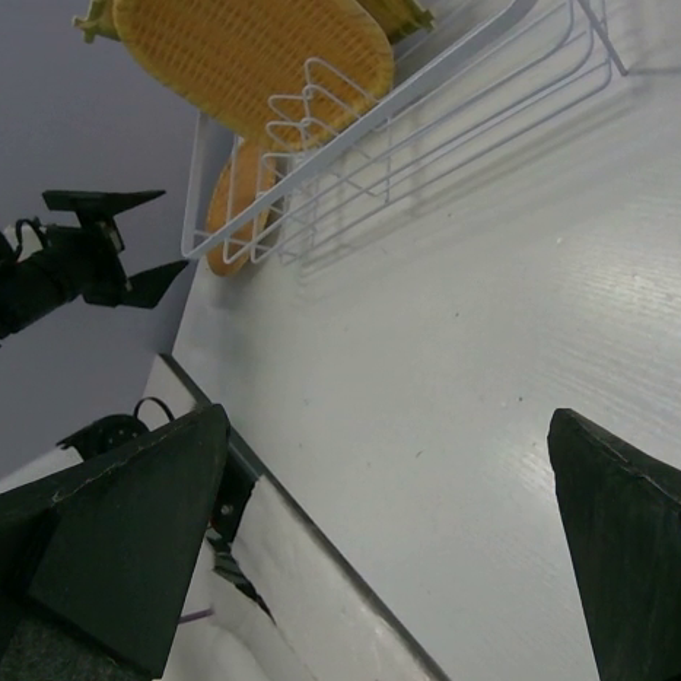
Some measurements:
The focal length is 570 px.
Query: How far does the rounded-square orange woven plate @ column 257, row 50 sit to either side of the jaws, in m? Number only. Count left as positive.
Result: 0.121
Query: How far should the end effector advance along its axis to be level with the rounded-square orange woven plate @ column 257, row 50, in m? Number only.
Result: 0.406
